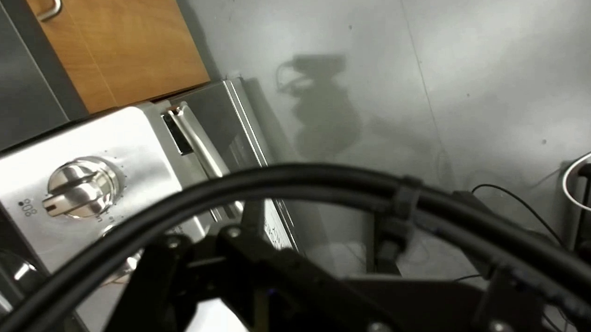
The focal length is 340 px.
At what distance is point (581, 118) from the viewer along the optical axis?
112.6 centimetres

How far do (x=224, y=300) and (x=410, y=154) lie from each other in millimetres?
1193

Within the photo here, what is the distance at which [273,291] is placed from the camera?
9.1 centimetres

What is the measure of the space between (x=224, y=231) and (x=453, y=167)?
1238 millimetres

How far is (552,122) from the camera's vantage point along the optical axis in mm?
1131

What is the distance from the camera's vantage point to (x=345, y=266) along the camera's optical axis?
135.6 cm

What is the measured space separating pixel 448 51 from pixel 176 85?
2.844 ft

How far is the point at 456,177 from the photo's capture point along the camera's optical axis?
1213 millimetres

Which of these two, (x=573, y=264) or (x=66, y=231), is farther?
(x=66, y=231)

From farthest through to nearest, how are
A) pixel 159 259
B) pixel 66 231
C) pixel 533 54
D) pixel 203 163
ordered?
1. pixel 533 54
2. pixel 203 163
3. pixel 66 231
4. pixel 159 259

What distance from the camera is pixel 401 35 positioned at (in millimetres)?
1136

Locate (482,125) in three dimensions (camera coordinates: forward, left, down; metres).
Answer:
(1.157, -0.632, -0.138)

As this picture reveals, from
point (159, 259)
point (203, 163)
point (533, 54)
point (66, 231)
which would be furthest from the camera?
point (533, 54)

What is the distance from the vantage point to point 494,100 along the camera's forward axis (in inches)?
44.58

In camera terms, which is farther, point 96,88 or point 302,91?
point 302,91

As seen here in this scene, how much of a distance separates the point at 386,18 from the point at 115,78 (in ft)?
2.973

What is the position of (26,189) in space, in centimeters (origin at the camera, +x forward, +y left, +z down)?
(28.8, 22.6, 1.9)

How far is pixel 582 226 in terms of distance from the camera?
1149 mm

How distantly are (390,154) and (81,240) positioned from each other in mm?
1077

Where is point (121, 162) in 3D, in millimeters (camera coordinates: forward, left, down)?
(302, 154, -3)

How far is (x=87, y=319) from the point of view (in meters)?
0.321

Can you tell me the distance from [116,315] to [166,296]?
0.012 m

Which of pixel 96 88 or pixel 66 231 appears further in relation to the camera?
pixel 96 88
